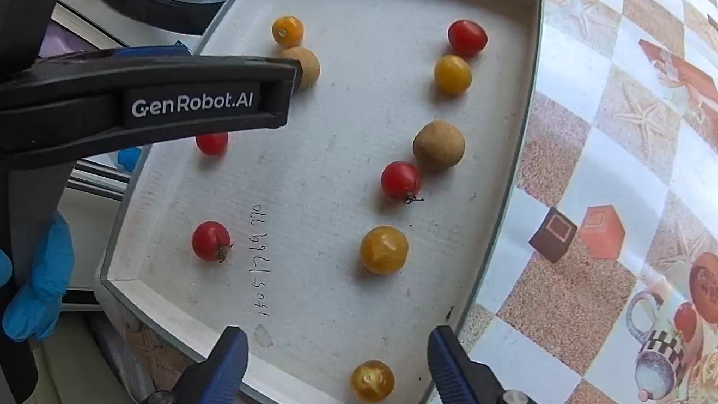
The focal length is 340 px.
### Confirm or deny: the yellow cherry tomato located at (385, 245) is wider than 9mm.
Yes

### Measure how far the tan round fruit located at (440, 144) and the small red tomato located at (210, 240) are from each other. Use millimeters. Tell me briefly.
Straight line: 131mm.

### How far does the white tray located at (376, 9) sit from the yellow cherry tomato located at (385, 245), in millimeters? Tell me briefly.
They're about 167mm apart.

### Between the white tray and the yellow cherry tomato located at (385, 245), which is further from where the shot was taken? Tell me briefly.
I think the white tray.

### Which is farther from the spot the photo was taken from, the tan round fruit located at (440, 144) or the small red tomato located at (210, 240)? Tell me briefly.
Probably the small red tomato.

